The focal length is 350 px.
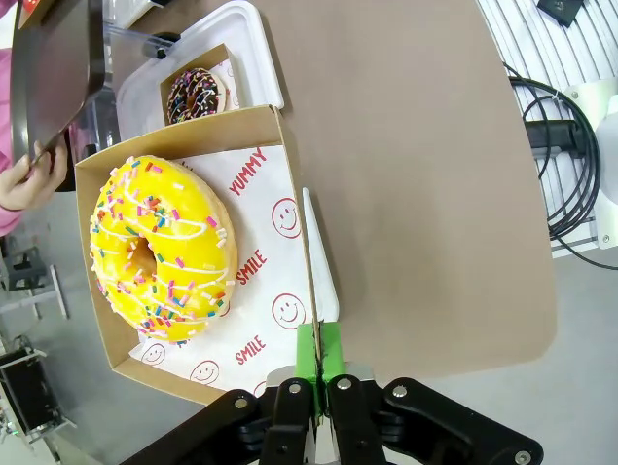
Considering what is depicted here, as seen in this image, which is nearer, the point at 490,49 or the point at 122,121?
the point at 490,49

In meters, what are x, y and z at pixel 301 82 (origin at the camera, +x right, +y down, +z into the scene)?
(-0.010, -0.183, 0.404)

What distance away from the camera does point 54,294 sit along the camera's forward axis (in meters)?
2.584

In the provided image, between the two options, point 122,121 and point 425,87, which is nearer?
point 425,87

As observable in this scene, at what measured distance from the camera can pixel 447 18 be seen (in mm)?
320

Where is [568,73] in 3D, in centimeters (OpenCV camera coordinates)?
(38.1, -23.5, 37.8)

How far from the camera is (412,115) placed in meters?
0.358

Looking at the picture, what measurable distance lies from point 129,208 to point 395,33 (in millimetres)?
342

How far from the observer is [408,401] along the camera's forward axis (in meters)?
0.091

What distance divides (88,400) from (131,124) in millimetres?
3543

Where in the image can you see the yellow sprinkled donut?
[162, 251]

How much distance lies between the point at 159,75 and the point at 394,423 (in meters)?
0.560

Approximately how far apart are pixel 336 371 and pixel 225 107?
0.398 metres

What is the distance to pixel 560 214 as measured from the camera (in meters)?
0.398

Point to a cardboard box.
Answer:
(291,174)

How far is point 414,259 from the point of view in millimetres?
381

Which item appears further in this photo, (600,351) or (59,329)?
(59,329)

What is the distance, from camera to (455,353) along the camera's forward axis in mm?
375

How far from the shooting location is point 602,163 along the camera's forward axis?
349mm
